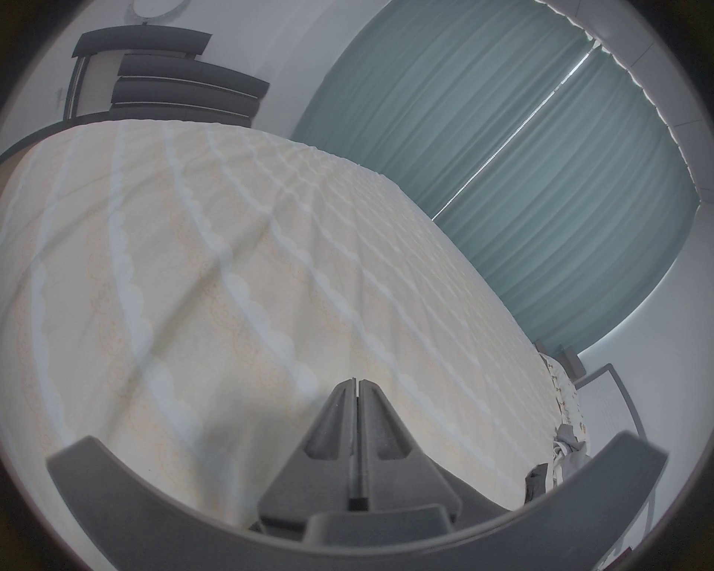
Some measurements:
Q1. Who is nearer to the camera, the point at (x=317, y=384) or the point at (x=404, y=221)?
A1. The point at (x=317, y=384)

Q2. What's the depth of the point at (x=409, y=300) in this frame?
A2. 0.282 m

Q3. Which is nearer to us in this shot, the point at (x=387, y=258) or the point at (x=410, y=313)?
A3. The point at (x=410, y=313)

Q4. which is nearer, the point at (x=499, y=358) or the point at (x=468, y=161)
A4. The point at (x=499, y=358)

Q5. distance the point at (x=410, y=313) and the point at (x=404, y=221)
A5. 0.401 m

